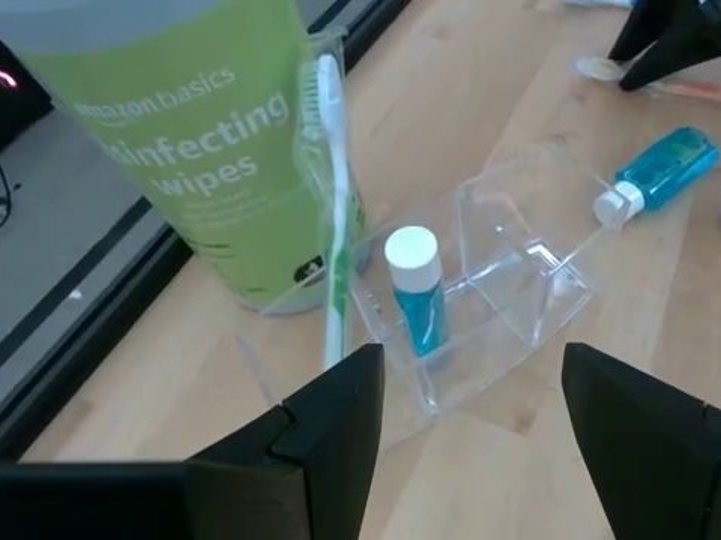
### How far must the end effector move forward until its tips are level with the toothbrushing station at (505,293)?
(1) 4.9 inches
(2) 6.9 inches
(2)

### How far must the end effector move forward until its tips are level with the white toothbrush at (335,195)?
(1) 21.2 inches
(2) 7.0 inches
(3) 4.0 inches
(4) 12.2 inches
(3)

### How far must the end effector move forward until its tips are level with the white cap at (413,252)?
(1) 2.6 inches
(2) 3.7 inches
(2)

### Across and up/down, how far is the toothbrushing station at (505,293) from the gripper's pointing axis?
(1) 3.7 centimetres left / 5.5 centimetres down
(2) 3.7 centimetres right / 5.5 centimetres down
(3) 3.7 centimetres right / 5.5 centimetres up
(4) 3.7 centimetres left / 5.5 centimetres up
(2)

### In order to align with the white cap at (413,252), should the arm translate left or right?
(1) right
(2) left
(2)

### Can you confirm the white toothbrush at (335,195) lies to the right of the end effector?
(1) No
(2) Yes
(1)

